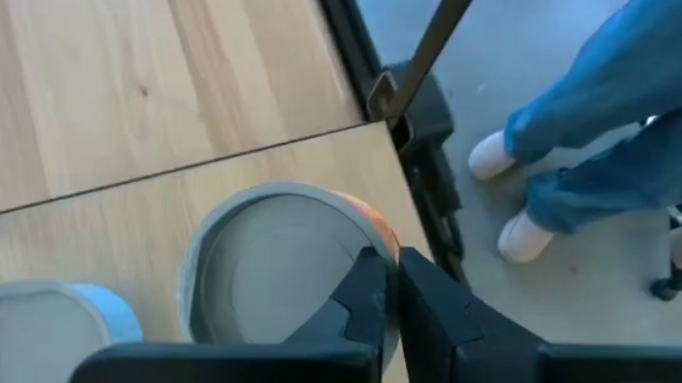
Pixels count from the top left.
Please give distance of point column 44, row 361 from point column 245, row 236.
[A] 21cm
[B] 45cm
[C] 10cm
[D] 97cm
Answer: [C] 10cm
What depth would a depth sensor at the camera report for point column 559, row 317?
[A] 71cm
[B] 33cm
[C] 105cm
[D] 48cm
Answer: [C] 105cm
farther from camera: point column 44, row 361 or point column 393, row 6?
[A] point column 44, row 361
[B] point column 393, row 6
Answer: [B] point column 393, row 6
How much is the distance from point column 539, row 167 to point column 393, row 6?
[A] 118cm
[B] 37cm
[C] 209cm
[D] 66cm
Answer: [D] 66cm
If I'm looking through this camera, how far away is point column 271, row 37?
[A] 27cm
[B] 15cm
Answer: [A] 27cm
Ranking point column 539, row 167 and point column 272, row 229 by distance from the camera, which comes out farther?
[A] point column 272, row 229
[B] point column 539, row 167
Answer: [B] point column 539, row 167
